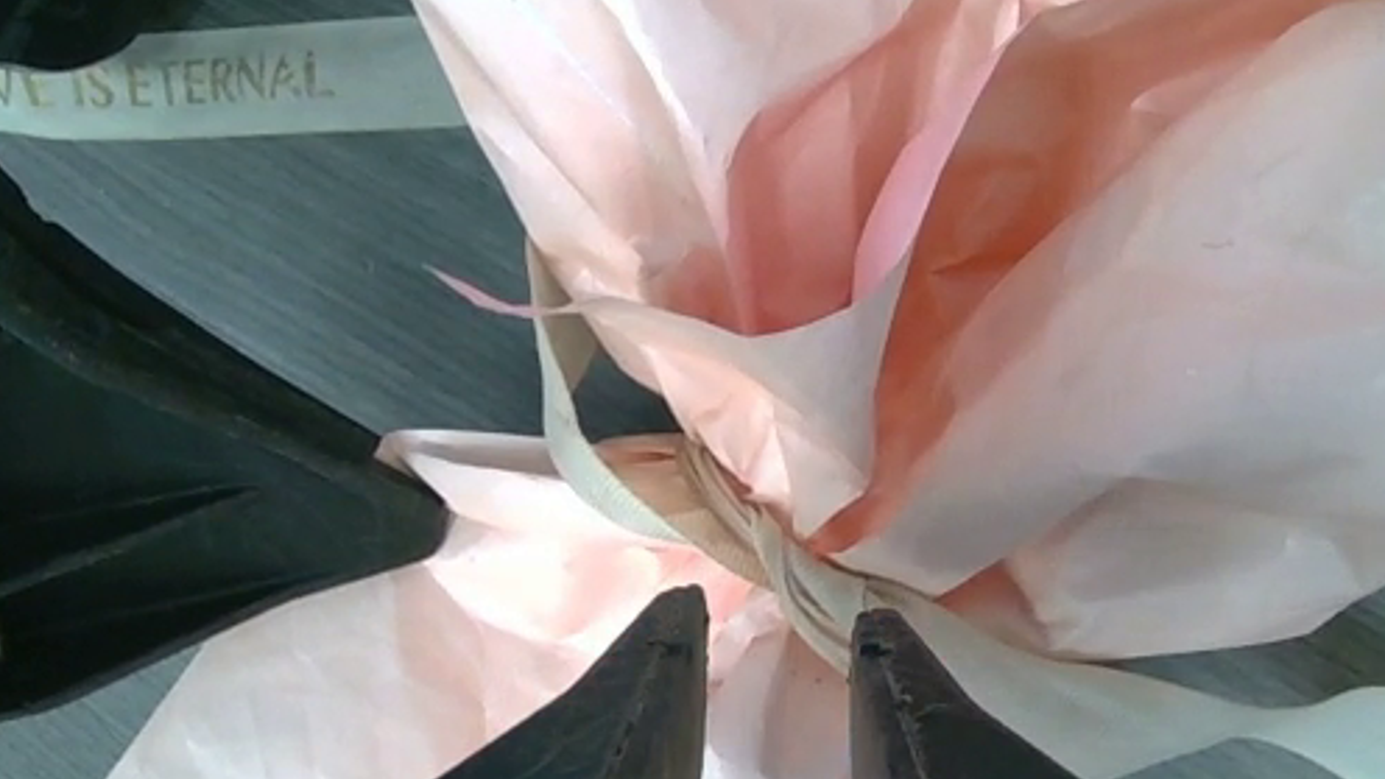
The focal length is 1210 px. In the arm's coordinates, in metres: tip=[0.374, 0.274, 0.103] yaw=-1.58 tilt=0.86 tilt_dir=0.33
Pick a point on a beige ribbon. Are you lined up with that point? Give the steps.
Beige ribbon: at (1107, 721)
Going straight down, the gripper lands at: (819, 595)
Offset right in the image ≈ 0.035 m
Offset up in the image ≈ -0.023 m
Image right, in the arm's axes = (cos(yaw), sin(yaw)) = (cos(-1.58), sin(-1.58)) = (-0.009, -1.000)
Image up, in the arm's axes = (-sin(yaw), cos(yaw)) = (1.000, -0.009)
Move = offset right * image right + offset up * image up = 0.035 * (-0.009, -1.000) + (-0.023) * (1.000, -0.009) = (-0.023, -0.035) m
Target = tip + move = (0.374, 0.274) + (-0.023, -0.035) = (0.351, 0.239) m
Distance to move = sqrt((-0.023)^2 + (-0.035)^2) = 0.042 m
Lined up (within 0.02 m)? 0.042 >= 0.02, so no
